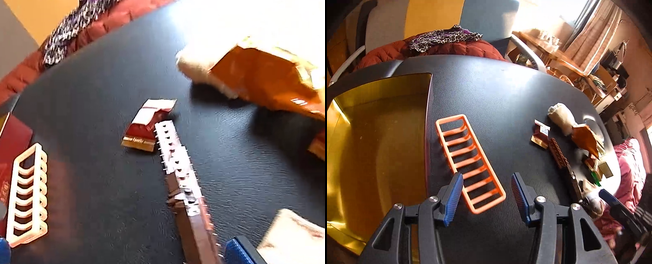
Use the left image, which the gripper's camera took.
Depth reading at the spot at pixel <139, 81>?
328 millimetres.
Which is further off, the small red snack packet at <149, 125> or the long brown brick strip at <191, 210>?
The small red snack packet.
Would you say the spot at pixel <147, 135> is behind the white cloth at <310, 252>, depth-wise, from the camera's view?
Yes.
Which object, the rack at <28, 198> or the orange foil bag at <281, 80>, has more distance to the camera?
The rack.
I need the depth offset of the spot at pixel <195, 150> relative to the spot at pixel <241, 235>, please.
63 millimetres.
Estimate the camera's range to the spot at pixel <323, 220>.
140 millimetres.
Seen from the camera, which is farther off, the spot at pixel <69, 232> or the spot at pixel <80, 122>?
The spot at pixel <80, 122>.
